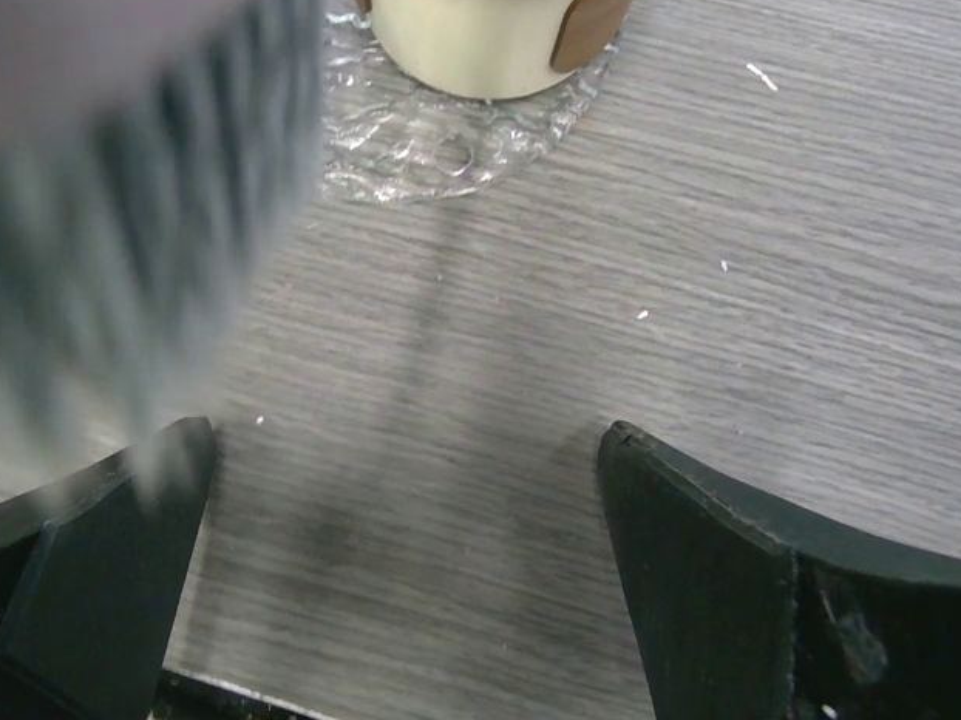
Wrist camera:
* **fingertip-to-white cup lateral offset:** 1.9 cm to the right
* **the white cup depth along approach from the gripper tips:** 6.1 cm
